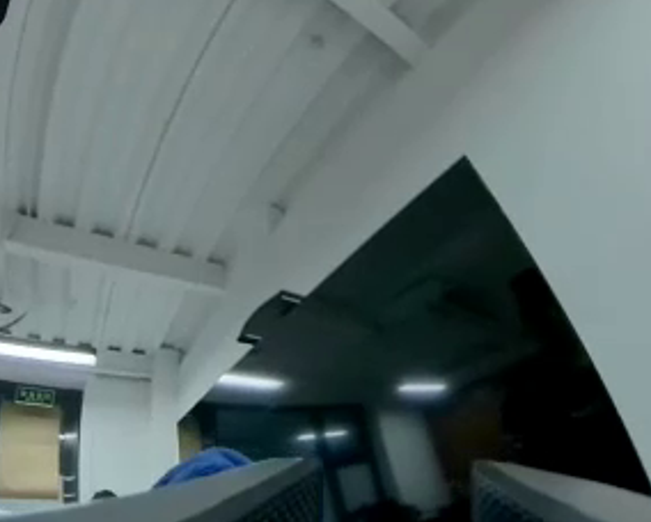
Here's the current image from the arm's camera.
### What depth does the camera see point 85,360 at, in m?
Looks like 2.19 meters.

### I want to know how far point 115,356 is from the camera. In m, please.
The camera is 2.98 meters from point 115,356.

### Compare the depth of point 209,106 and point 200,344. Which is farther?
Point 200,344, by depth.

### Give the depth of point 338,369 relative to the camera. In m, please.
Looks like 0.54 meters.

